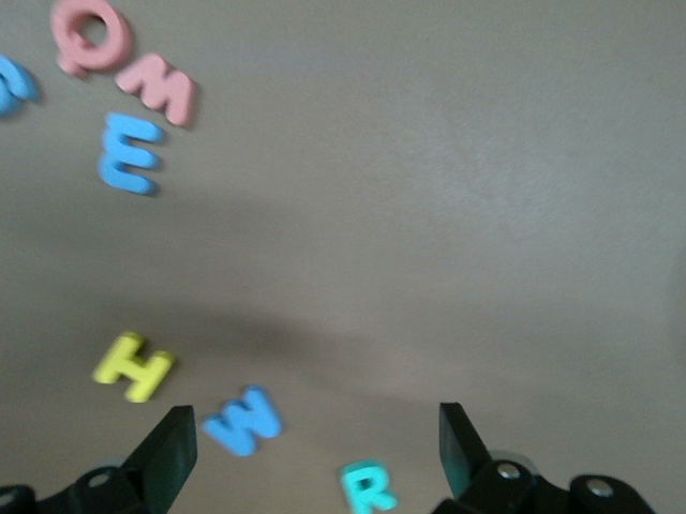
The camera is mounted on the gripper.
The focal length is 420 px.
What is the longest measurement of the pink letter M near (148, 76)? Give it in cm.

approx. 3.5 cm

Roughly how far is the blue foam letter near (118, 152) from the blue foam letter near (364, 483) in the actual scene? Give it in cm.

approx. 24.0 cm

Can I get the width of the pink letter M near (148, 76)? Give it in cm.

approx. 2.1 cm

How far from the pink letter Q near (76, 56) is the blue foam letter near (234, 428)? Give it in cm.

approx. 21.4 cm

